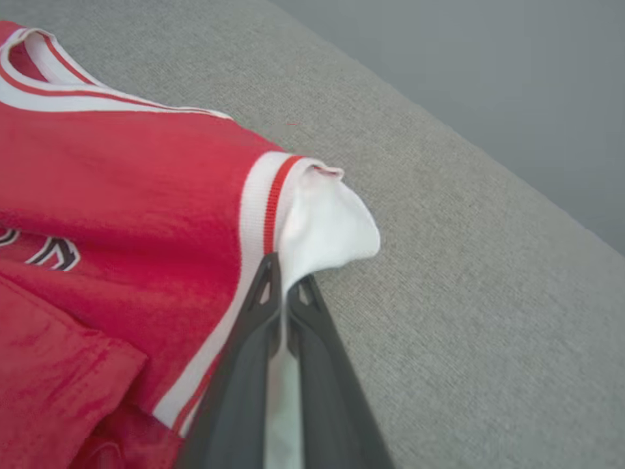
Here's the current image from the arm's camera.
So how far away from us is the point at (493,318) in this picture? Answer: 0.201 metres.
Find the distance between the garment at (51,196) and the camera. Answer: 0.126 metres.
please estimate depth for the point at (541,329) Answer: 0.208 metres.
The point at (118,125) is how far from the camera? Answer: 0.142 metres.
